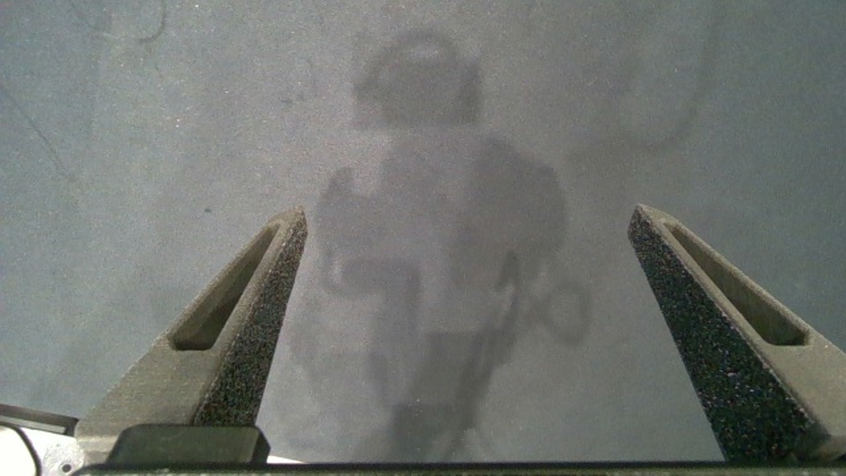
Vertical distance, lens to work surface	0.219 m
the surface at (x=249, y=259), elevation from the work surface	0.124 m
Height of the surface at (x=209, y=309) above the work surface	0.140 m
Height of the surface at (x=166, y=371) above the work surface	0.157 m
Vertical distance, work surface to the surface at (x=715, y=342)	0.147 m
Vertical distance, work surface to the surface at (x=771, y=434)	0.164 m
